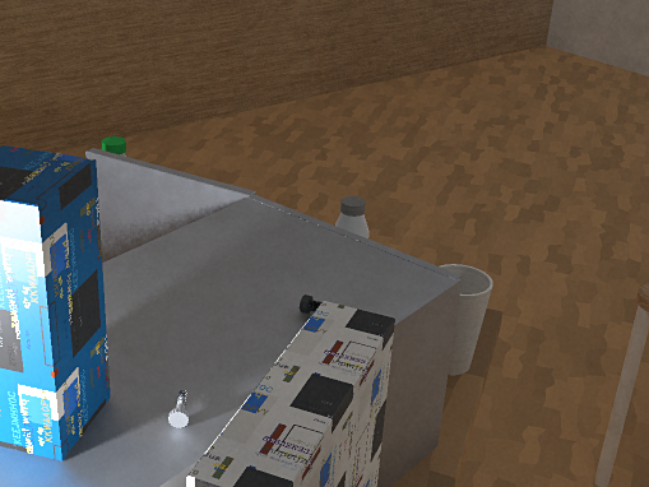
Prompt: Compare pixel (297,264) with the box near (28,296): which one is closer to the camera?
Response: the box near (28,296)

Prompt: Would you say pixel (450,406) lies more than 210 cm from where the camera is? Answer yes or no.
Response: no

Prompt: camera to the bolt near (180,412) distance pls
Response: 65.4 cm

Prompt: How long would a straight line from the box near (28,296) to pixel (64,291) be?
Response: 2.5 cm

